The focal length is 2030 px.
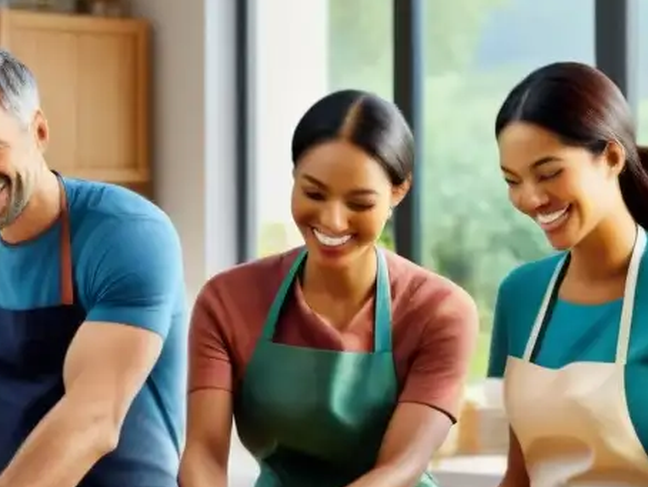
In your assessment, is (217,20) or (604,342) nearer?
(604,342)

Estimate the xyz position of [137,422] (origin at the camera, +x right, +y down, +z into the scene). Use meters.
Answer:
(-0.32, 0.31, 3.52)

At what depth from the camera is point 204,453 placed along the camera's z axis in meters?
3.11

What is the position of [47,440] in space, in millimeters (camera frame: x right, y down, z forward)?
(-445, 317, 3261)

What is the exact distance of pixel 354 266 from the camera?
314 centimetres

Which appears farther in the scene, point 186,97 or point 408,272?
point 186,97

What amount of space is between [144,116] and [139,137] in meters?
0.08

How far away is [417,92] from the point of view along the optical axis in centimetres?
611

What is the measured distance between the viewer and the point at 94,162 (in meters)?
6.56

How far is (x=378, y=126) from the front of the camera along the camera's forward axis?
9.82ft

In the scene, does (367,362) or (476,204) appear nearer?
(367,362)

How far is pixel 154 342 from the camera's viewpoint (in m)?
3.35

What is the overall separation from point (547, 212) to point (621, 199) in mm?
155

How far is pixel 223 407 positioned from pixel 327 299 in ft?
0.77

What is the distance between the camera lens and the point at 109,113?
661cm

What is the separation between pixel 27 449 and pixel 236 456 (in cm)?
321

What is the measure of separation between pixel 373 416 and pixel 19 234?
2.37 ft

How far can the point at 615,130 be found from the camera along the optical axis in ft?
9.44

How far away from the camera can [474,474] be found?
5.07 m

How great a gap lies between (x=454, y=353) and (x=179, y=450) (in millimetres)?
749

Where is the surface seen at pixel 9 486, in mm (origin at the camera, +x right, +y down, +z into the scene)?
(-506, 390, 3254)
